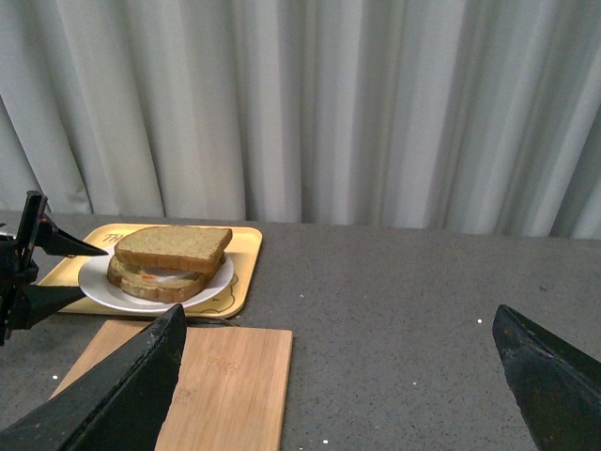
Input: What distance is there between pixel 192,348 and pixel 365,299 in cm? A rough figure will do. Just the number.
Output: 24
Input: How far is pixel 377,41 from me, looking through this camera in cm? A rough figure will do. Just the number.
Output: 59
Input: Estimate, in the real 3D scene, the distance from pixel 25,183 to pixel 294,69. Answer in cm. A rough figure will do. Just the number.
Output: 57
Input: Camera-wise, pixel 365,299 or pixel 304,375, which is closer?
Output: pixel 304,375
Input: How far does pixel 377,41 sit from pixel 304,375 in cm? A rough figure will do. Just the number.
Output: 51
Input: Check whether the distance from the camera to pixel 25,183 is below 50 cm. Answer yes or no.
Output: No
